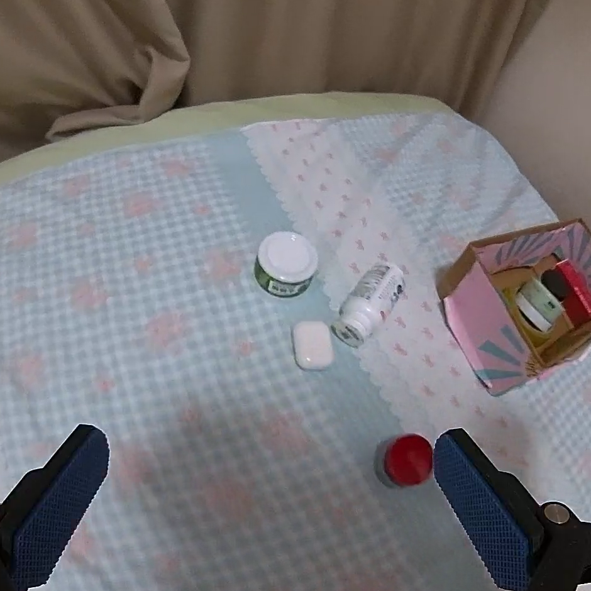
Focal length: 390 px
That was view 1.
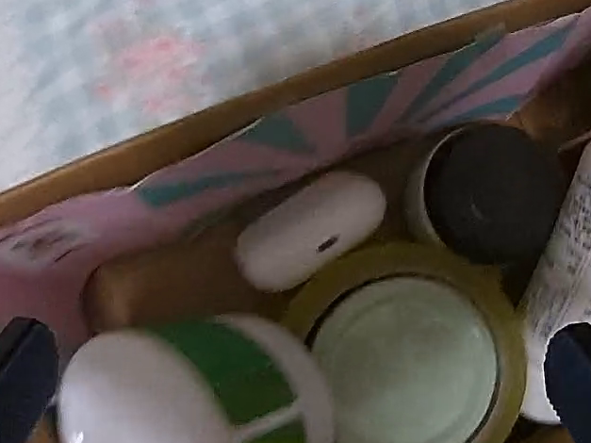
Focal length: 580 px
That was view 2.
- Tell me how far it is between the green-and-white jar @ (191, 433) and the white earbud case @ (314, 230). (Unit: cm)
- 9.2 centimetres
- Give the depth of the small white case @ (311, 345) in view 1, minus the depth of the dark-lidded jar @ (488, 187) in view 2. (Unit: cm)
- 23.8 centimetres
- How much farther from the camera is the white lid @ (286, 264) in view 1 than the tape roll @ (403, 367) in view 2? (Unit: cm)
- 25.2 centimetres
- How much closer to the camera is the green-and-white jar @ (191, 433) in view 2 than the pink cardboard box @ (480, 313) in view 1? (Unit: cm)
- 27.9 centimetres
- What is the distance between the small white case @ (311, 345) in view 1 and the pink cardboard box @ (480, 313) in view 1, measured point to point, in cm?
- 21.5 centimetres
